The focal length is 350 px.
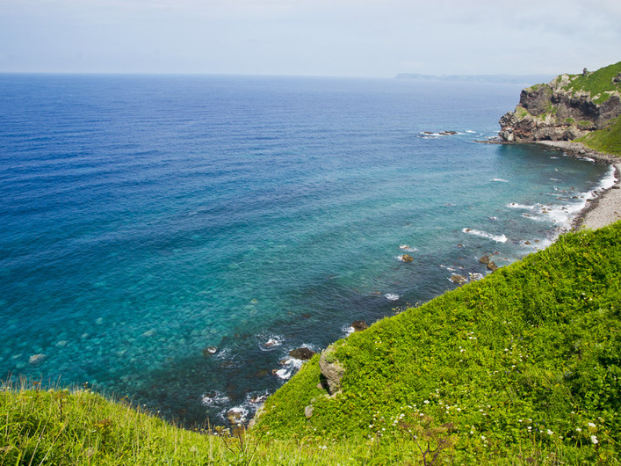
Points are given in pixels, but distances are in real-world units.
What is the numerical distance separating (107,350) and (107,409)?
2495cm

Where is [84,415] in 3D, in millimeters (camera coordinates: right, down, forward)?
(-8775, 7107, 13976)

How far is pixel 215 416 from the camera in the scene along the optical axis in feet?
102

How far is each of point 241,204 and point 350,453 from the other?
202ft

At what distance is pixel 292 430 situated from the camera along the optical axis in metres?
21.9

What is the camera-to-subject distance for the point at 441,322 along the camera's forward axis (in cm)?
2460

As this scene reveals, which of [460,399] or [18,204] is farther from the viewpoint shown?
[18,204]

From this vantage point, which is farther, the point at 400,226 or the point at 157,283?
the point at 400,226

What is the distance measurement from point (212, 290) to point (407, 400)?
3370 centimetres

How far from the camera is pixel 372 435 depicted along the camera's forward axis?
715 inches

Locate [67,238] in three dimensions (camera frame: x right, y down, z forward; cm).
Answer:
(-3822, 92, 5658)

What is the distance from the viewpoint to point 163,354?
37893 mm

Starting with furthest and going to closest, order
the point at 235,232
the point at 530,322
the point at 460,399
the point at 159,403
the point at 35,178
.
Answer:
1. the point at 35,178
2. the point at 235,232
3. the point at 159,403
4. the point at 530,322
5. the point at 460,399

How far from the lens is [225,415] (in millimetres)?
31142

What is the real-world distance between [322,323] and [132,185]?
58.8 metres

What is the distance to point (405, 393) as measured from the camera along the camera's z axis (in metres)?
20.5

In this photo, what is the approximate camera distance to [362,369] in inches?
925

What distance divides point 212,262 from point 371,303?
24.7 meters

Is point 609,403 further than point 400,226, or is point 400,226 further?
point 400,226

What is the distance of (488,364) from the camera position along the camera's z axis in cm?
2011

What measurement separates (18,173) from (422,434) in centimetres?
9511

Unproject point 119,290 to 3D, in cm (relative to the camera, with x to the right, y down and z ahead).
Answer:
(-2492, 756, 4689)

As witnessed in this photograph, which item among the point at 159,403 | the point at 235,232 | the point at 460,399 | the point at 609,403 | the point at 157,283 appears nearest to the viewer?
the point at 609,403
